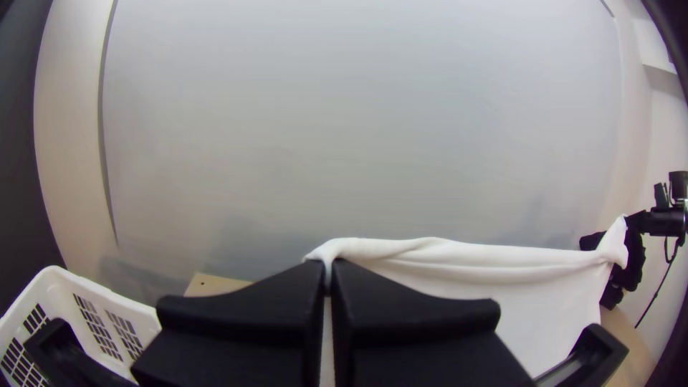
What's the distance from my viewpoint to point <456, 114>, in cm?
Around 44.8 cm.
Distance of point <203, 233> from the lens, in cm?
Maybe 52.7 cm.
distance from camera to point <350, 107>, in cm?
Depth: 44.2 cm.
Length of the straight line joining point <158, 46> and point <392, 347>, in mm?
About 623 mm apart.
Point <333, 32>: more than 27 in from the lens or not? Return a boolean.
False
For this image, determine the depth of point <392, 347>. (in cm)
The depth is 4.3 cm.
